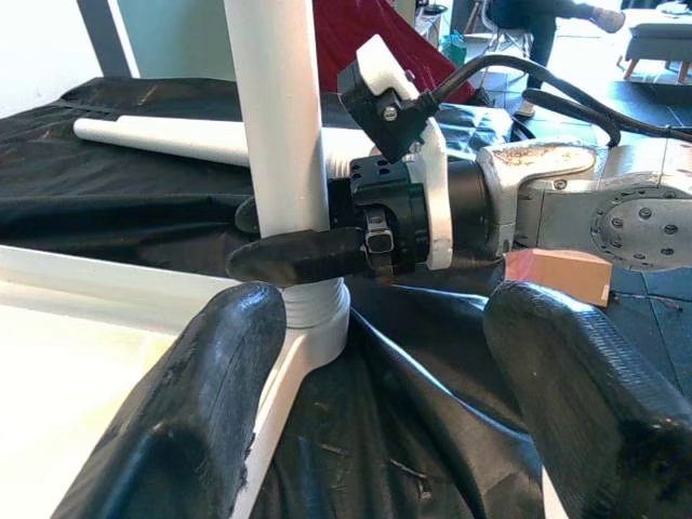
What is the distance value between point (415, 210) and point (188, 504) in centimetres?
17.2

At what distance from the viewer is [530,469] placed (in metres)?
0.199

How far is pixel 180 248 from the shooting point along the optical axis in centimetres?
36.0

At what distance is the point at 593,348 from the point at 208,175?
0.425m

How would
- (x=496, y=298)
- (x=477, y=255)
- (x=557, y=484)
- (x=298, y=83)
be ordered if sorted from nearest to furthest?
(x=557, y=484)
(x=496, y=298)
(x=298, y=83)
(x=477, y=255)

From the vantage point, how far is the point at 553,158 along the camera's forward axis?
218mm

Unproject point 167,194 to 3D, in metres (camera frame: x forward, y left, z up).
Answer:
(0.416, 0.173, 0.062)

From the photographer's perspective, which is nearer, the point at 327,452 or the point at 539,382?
the point at 539,382

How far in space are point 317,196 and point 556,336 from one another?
0.512 ft

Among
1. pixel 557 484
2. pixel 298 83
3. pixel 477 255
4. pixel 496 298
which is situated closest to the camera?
pixel 557 484

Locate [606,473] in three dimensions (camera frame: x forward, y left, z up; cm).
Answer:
(6.2, -3.6, -3.0)

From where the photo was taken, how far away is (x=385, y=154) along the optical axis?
0.688 feet

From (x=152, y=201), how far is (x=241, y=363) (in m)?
0.338

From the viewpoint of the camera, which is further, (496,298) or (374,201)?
(374,201)

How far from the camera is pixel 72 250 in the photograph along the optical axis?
353mm

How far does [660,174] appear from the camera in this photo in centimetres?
19.3

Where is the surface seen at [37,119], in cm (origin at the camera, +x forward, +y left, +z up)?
(57.9, 41.5, 18.6)

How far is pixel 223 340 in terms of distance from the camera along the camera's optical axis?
7.1cm

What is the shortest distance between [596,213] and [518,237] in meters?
0.039

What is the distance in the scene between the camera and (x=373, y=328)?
0.274 meters

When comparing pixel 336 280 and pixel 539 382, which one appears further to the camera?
pixel 336 280

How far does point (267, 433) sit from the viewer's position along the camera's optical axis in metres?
0.202
